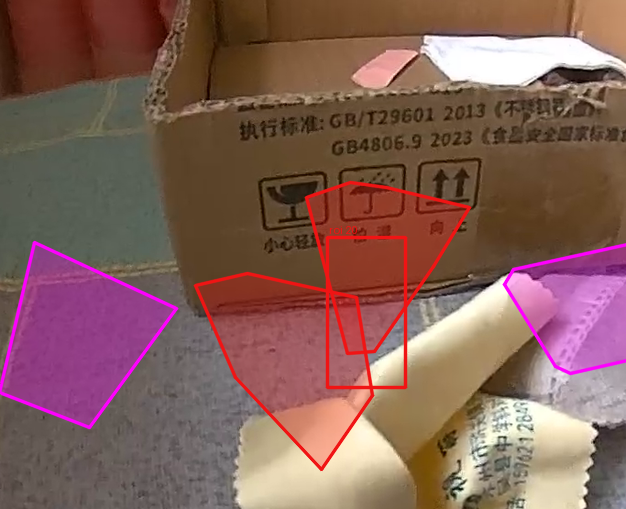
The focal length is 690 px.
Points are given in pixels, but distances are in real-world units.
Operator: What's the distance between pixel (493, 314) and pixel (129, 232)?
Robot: about 16.4 cm
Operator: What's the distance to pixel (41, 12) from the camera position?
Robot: about 60.5 cm
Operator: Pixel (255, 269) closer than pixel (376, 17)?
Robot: yes
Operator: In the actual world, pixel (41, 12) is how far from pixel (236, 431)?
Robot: about 56.3 cm
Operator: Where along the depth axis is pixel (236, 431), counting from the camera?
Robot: about 19.1 cm
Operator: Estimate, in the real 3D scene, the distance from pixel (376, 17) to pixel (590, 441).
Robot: about 32.6 cm
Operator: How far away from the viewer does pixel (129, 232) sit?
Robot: about 27.6 cm
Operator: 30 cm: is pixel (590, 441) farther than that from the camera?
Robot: no
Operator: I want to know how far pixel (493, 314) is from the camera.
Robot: about 16.9 cm
